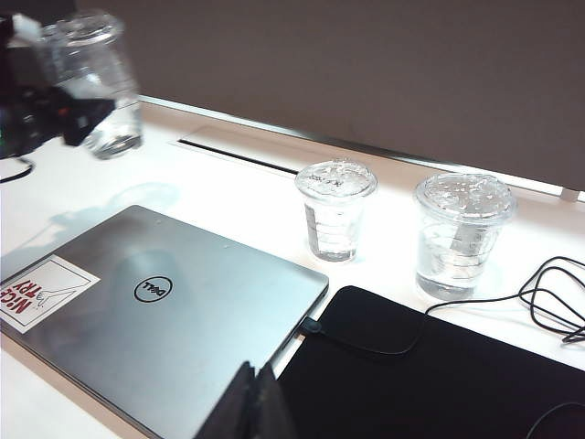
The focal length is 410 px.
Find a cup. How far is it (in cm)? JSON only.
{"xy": [334, 187], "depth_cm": 46.8}
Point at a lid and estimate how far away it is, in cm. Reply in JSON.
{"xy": [472, 198], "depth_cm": 41.6}
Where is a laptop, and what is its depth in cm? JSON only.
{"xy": [151, 306], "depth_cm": 43.6}
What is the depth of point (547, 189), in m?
0.653
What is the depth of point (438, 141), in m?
0.699
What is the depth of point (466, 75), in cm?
61.9
